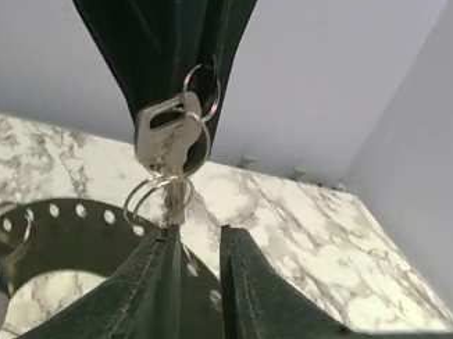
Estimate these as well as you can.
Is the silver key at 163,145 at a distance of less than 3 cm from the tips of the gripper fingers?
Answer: No
